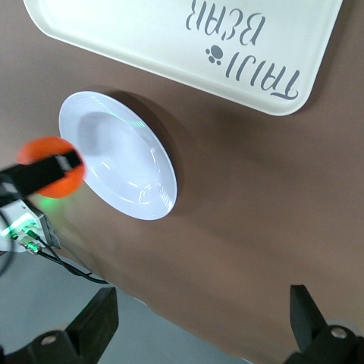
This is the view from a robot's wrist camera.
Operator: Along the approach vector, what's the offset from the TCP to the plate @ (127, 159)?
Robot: It's 313 mm.
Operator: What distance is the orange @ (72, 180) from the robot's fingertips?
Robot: Around 251 mm, I'd say.
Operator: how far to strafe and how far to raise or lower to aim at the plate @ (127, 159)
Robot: Translate 139 mm to the left and 62 mm up.
